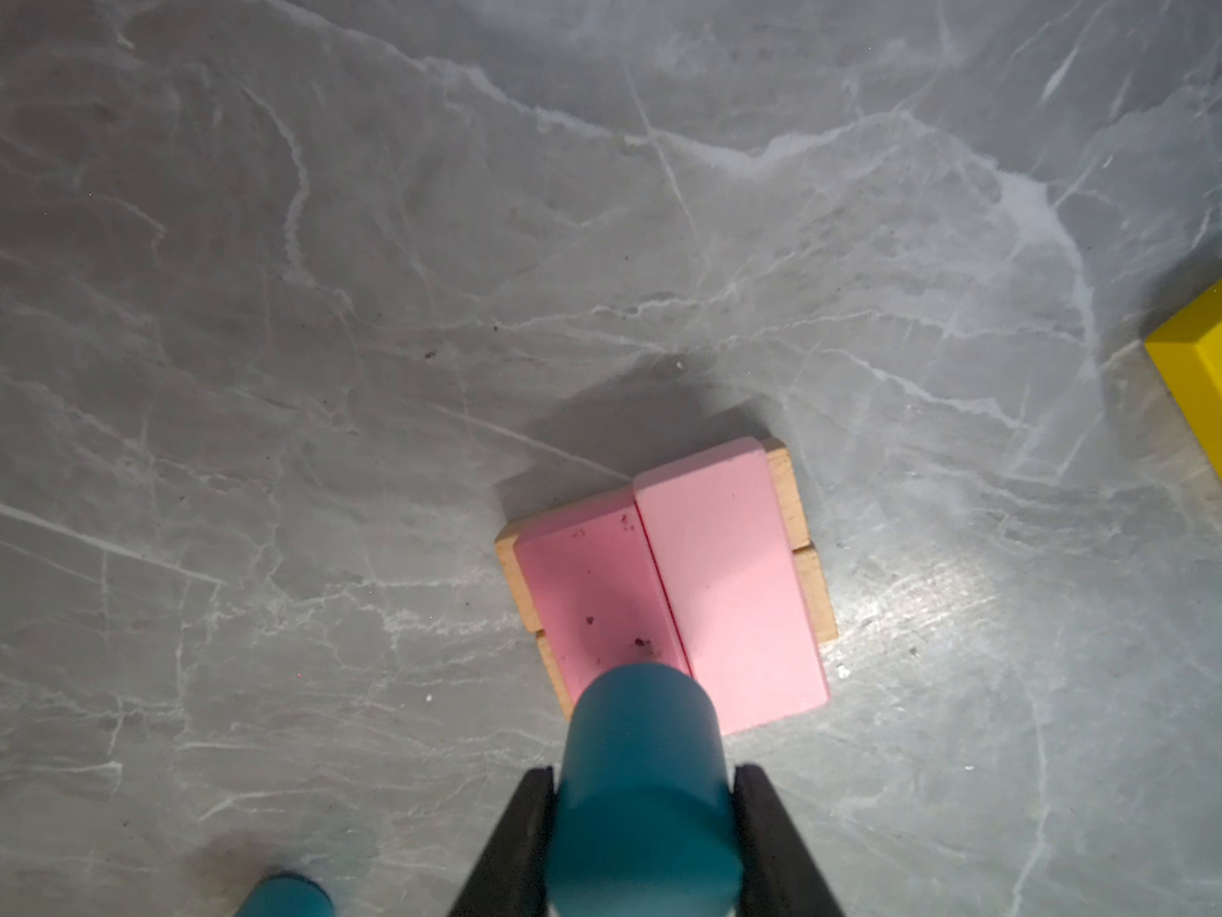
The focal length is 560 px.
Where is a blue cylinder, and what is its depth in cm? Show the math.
Pixel: (643, 858)
Opposite edges: (556, 810), (731, 810)
Span in the image = 731 - 556 = 175 px
Actual span: about 2.6 cm
Distance = focal length * actual span / span in the image = 560 * 2.6 / 175 = 8.3 cm
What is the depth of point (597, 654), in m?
0.13
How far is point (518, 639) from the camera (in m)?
0.16
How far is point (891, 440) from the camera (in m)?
0.15
